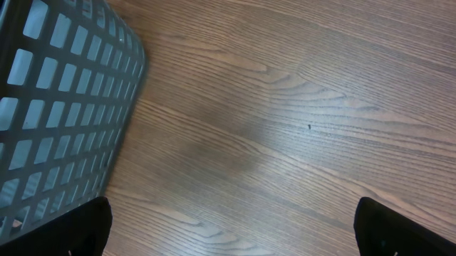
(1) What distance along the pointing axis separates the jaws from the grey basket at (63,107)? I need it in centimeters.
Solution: Roughly 14.3 cm ahead of the tips.
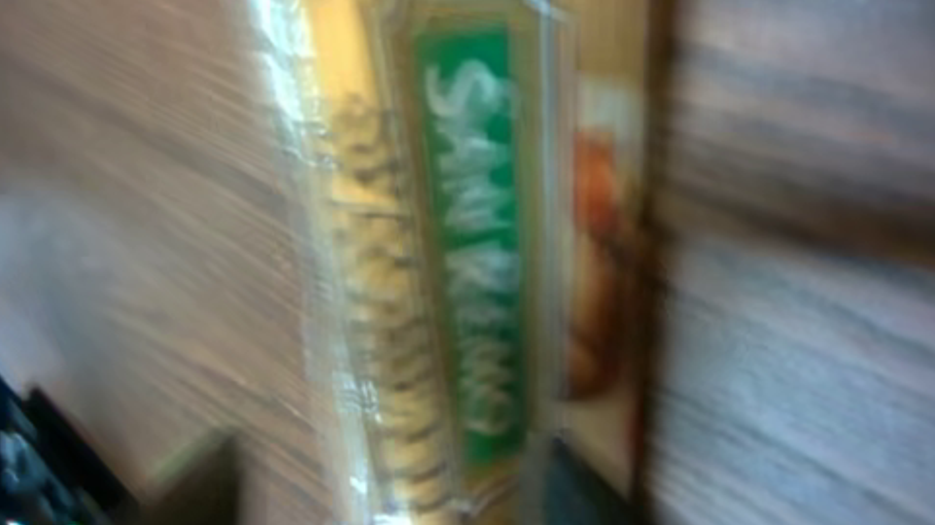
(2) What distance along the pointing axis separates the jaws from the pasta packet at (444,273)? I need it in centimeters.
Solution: Roughly 1.1 cm ahead of the tips.
